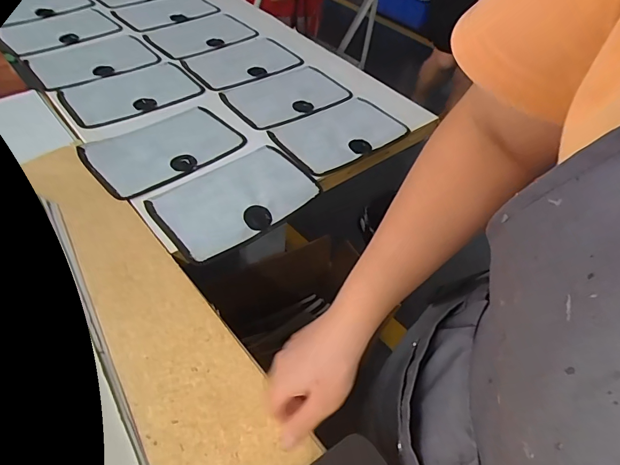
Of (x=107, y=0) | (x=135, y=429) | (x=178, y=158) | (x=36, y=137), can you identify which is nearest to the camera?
(x=135, y=429)

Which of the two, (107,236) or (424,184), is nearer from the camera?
(424,184)

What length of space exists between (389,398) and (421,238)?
0.214m

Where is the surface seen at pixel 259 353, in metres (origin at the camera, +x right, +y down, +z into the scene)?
(-0.129, 0.307, 1.044)

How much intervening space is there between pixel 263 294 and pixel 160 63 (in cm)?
61.5

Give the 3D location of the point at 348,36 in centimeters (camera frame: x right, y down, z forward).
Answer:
(19.4, -97.9, 205.0)

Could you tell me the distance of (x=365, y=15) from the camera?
78.29 inches

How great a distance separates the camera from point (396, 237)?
324 millimetres

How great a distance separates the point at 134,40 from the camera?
0.873 m

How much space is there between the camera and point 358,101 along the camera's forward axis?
76.6cm

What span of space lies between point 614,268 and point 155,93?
2.564 feet

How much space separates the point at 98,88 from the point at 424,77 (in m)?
1.257

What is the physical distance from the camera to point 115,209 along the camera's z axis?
54.4 cm

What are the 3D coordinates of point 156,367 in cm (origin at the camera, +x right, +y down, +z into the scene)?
(-15.3, 13.6, 41.1)

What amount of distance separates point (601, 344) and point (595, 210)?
44 mm

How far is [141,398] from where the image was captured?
1.279 feet

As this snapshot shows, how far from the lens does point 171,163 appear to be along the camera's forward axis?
23.89 inches

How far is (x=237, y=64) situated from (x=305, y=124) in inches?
9.73

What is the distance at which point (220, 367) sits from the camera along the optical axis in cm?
41.8

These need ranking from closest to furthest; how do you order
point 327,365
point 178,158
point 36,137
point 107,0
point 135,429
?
point 327,365
point 135,429
point 178,158
point 36,137
point 107,0

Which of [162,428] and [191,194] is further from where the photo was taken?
[191,194]

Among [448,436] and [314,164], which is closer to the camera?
[448,436]

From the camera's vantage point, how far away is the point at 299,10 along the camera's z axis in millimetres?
1655
